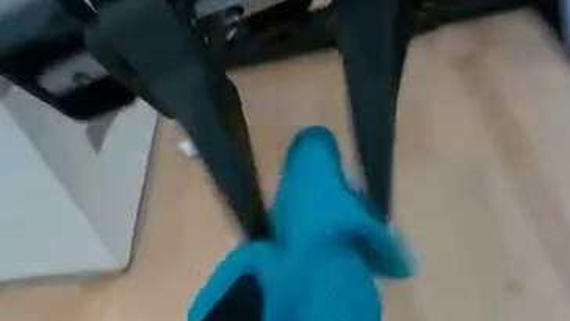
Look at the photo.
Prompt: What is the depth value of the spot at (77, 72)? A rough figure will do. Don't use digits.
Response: one hundred seventy-four millimetres

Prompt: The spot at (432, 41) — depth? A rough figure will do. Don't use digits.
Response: six hundred thirty-one millimetres

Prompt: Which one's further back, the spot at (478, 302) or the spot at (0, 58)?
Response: the spot at (478, 302)

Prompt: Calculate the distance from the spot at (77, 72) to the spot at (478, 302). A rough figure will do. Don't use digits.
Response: three hundred twenty-one millimetres

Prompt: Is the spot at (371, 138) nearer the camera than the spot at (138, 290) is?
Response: yes

